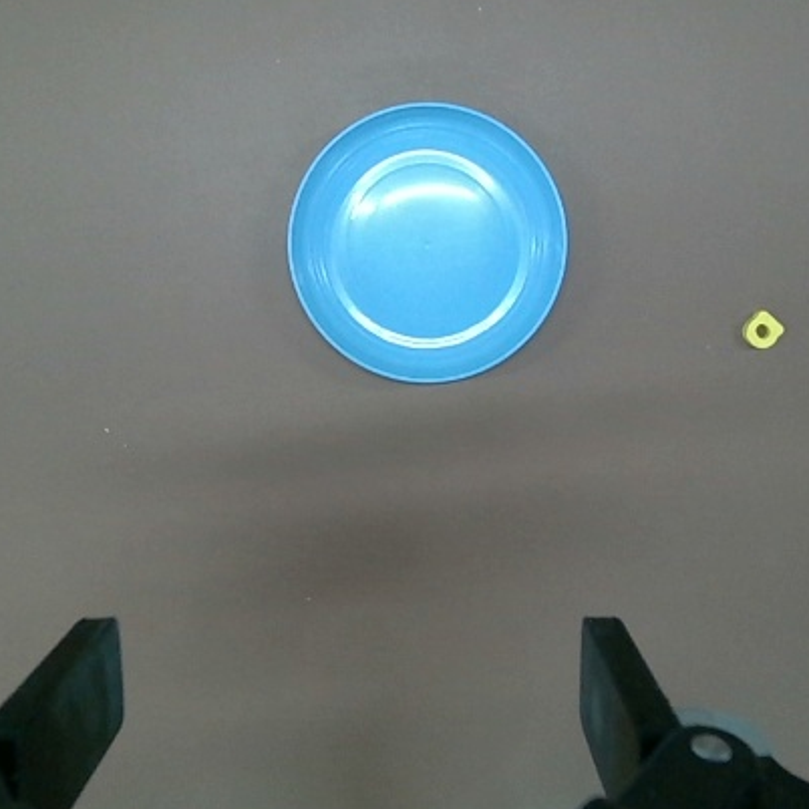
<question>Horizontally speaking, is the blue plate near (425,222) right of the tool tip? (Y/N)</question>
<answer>Y</answer>
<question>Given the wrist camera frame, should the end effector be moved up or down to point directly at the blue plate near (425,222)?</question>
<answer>Up</answer>
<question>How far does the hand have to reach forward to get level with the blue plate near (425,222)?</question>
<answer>416 millimeters</answer>
